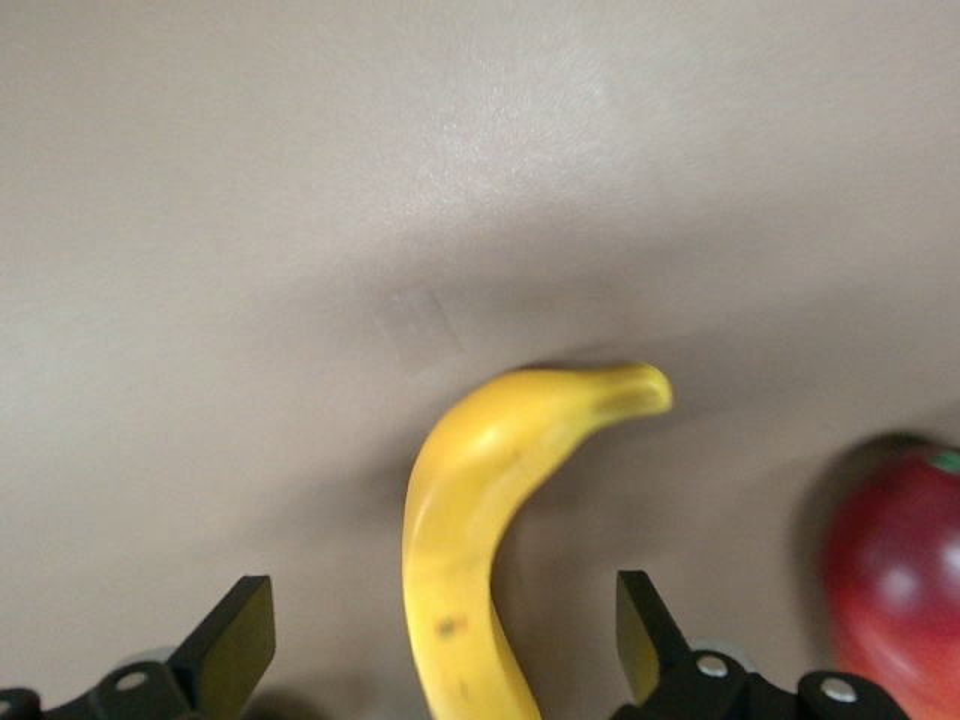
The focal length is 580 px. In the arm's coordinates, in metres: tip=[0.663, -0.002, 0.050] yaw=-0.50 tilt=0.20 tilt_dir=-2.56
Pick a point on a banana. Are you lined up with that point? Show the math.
Banana: at (474, 540)
Spot straight below the gripper: (460, 537)
Gap right in the image ≈ 0.005 m
Gap up in the image ≈ -0.002 m
Image right, in the arm's axes = (cos(yaw), sin(yaw)) = (cos(-0.50), sin(-0.50)) = (0.878, -0.479)
Image up, in the arm's axes = (-sin(yaw), cos(yaw)) = (0.479, 0.878)
Move = gap right × image right + gap up × image up = 0.005 × (0.878, -0.479) + (-0.002) × (0.479, 0.878) = (0.003, -0.004) m
Target = tip + move = (0.663, -0.002) + (0.003, -0.004) = (0.666, -0.006) m
Length of the move = √(0.003² + (-0.004)²) = 0.005 m
Lined up (within 0.02 m)? 0.005 < 0.02, so yes
